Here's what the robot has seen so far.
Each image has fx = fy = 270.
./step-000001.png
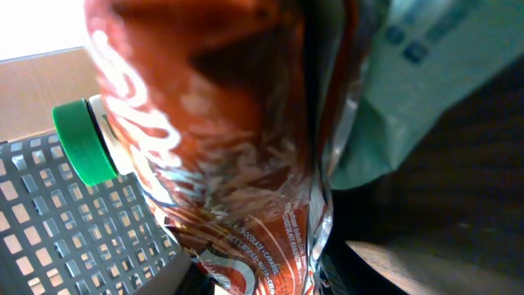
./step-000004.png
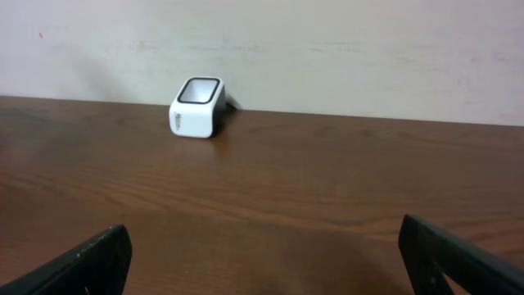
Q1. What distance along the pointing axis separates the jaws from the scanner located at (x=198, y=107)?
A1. Around 410mm

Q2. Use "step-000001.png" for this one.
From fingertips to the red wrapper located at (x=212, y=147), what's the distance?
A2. Around 53mm

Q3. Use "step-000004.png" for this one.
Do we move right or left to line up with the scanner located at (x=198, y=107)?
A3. Left

